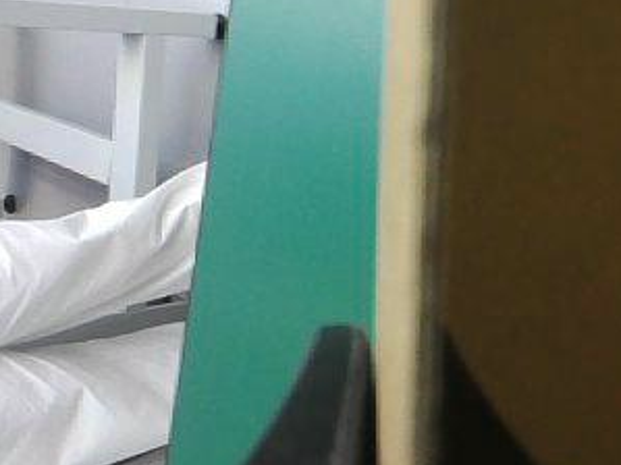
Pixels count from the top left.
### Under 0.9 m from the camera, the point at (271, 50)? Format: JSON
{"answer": true}

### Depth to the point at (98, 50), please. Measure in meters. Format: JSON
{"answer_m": 2.233}

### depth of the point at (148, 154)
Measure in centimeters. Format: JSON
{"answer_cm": 180.9}

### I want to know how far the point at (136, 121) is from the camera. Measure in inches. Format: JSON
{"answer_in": 70.1}

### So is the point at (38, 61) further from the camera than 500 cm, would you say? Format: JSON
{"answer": false}

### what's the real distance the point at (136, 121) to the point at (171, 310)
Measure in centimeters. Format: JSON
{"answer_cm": 33.5}

